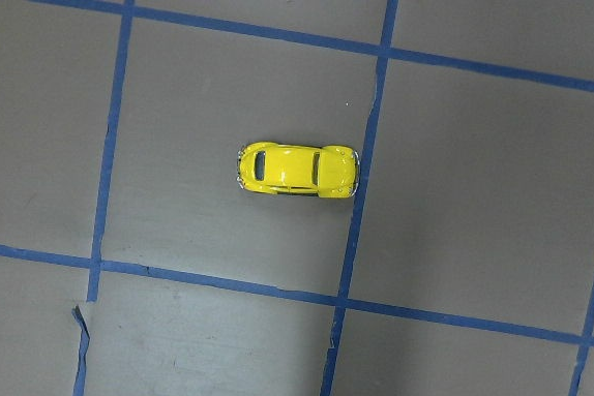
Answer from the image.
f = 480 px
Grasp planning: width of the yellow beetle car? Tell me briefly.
The real-world width of the yellow beetle car is close to 4.2 cm.
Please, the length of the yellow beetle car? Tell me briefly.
Tip to tip, the yellow beetle car measures about 11.0 cm.
